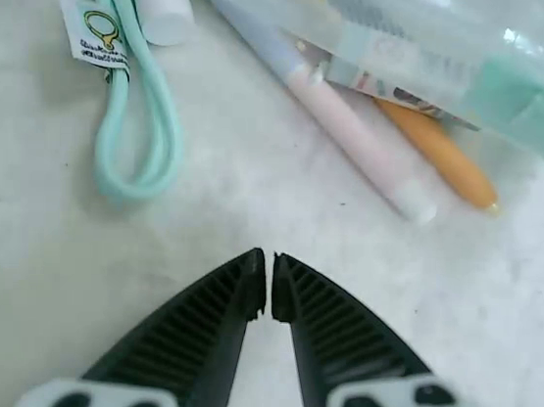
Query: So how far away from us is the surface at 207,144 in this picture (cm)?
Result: Approximately 15.9 cm.
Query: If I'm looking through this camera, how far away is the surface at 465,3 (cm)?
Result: Approximately 17.7 cm.
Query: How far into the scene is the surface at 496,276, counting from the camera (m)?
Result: Approximately 0.153 m.
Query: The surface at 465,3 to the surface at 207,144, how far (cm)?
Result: Approximately 12.0 cm.
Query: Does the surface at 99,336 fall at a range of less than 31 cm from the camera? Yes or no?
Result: Yes.
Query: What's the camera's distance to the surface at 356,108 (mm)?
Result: Approximately 164 mm.
